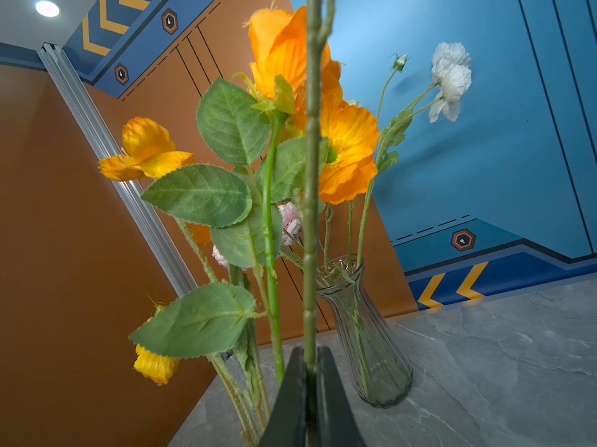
**Please tell me the depth of point (274,426) as seen from the camera.**
approx. 0.062 meters

**I need the actual distance from point (274,426) to point (258,29), not the on-screen one.**
approx. 0.184 meters

**how far is it point (303,376) to point (349,266)**
approx. 0.329 meters

